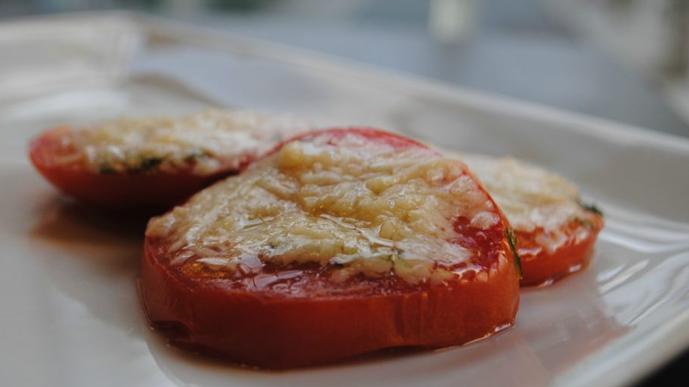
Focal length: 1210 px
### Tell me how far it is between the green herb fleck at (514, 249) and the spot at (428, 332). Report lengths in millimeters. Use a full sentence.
Between the green herb fleck at (514, 249) and the spot at (428, 332), the distance is 27 mm.

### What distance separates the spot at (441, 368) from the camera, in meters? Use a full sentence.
From where the picture was taken, the spot at (441, 368) is about 0.223 m away.

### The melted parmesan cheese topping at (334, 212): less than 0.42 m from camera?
yes

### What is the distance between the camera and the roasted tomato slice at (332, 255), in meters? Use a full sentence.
The roasted tomato slice at (332, 255) has a depth from the camera of 0.228 m.

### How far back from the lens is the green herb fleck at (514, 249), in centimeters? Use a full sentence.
The distance from the camera to the green herb fleck at (514, 249) is 23.9 cm.

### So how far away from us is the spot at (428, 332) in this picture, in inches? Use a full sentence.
In this image, the depth of the spot at (428, 332) is roughly 8.9 in.

